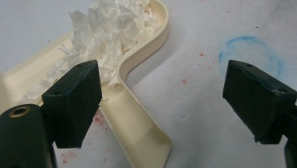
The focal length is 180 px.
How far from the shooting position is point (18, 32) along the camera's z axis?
0.24 metres

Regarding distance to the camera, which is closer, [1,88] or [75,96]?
[75,96]

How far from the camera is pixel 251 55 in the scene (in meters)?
0.14

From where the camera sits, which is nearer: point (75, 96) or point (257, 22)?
point (75, 96)

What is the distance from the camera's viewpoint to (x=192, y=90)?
137 millimetres

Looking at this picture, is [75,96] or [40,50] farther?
[40,50]

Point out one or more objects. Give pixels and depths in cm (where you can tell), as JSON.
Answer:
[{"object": "dustpan", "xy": [103, 66], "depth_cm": 15.1}, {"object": "faint blue ring", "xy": [250, 56]}]

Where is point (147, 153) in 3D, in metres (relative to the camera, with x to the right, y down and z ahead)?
(-0.001, 0.048, 0.123)

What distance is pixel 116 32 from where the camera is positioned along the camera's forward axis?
0.15 meters

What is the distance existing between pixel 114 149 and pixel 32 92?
104mm

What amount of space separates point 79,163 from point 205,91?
0.11m

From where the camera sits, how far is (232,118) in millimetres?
119

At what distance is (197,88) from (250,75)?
57mm

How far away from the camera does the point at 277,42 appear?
0.453 ft

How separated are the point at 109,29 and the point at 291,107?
0.14 metres

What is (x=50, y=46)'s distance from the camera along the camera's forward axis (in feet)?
0.68

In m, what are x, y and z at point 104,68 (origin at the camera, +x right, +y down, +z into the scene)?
(-0.037, -0.013, 0.151)

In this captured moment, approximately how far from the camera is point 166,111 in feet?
0.44
